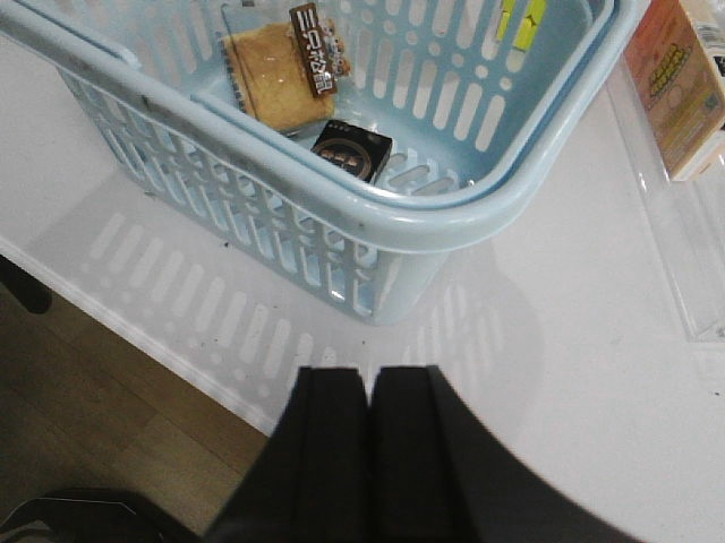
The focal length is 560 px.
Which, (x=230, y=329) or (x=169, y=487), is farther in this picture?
(x=169, y=487)

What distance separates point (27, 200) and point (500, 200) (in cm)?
36.9

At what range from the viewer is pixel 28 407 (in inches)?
44.64

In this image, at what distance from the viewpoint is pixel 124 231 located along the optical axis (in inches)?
16.40

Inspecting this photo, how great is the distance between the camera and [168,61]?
436mm

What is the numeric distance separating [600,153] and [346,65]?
0.776ft

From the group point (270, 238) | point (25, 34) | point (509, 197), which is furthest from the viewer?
point (270, 238)

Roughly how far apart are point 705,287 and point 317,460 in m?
0.434

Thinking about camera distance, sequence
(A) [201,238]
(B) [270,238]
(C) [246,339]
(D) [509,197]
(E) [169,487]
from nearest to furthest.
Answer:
(D) [509,197] → (B) [270,238] → (C) [246,339] → (A) [201,238] → (E) [169,487]

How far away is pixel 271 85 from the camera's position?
1.367 feet

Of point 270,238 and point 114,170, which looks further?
point 114,170

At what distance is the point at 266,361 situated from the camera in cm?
37.5

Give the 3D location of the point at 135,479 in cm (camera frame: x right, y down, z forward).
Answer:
(-42.8, 42.4, 107.9)

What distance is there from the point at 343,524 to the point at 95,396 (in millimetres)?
1234

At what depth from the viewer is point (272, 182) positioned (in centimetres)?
23.0

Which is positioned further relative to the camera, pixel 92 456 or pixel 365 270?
pixel 92 456

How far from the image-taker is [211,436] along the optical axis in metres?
1.126

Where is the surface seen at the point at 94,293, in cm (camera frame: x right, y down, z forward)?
(-18.4, 2.4, 39.1)

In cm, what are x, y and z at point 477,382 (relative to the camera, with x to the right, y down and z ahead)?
(8.0, 8.4, 37.7)

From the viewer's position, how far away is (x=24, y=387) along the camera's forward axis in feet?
3.786

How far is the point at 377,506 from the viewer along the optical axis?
0.248ft

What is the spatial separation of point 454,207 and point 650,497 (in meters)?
0.256

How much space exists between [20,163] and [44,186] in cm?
3.1
